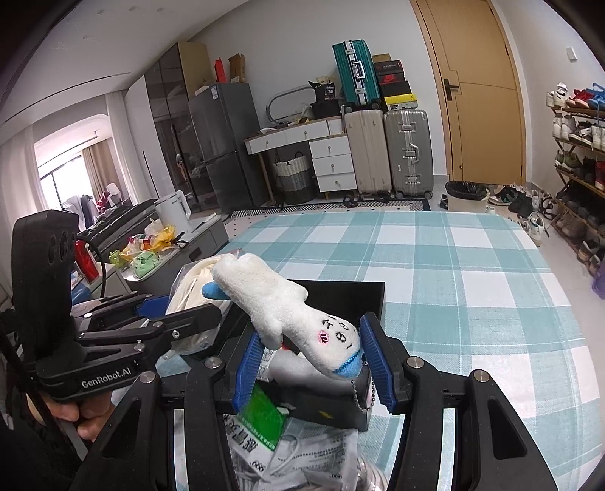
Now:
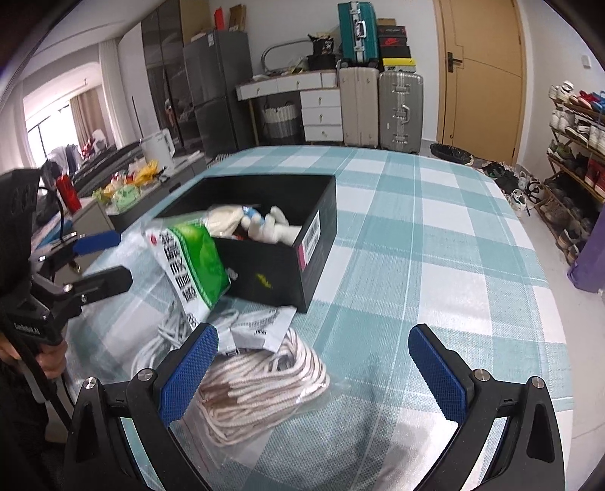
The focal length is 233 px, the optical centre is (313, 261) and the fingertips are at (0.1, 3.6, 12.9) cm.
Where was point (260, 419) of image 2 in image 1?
out of view
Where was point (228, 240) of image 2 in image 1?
[283, 387]
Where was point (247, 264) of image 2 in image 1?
[306, 403]
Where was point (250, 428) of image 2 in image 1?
out of view
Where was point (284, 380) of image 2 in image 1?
out of view
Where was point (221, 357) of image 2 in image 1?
[292, 487]
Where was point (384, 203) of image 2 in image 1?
[426, 285]
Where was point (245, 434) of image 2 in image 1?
out of view
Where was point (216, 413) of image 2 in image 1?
out of view
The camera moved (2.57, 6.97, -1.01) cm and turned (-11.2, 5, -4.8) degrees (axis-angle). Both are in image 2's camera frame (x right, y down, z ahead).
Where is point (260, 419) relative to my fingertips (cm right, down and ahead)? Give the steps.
Same point in image 1: out of view, so can't triangulate
Estimated depth ≈ 11.5 cm
Right of the camera ≈ -3.3 cm
Down from the camera ≈ 9.6 cm
Offset = (right, down, depth) − fingertips = (-3.3, 9.6, 11.5) − (0.1, 3.6, 12.9) = (-3.4, 6.0, -1.4) cm
If I closed now, would that point be between the fingertips? no
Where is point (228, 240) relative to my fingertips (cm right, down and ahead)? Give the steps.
Same point in image 1: (283, 387)
Lens distortion: too large to triangulate
Estimated depth ≈ 15.8 cm
Right of the camera ≈ -6.1 cm
Down from the camera ≈ -1.5 cm
Offset = (right, down, depth) − fingertips = (-6.1, -1.5, 15.8) − (0.1, 3.6, 12.9) = (-6.2, -5.1, 2.9) cm
If I closed now, would that point be between the fingertips? no
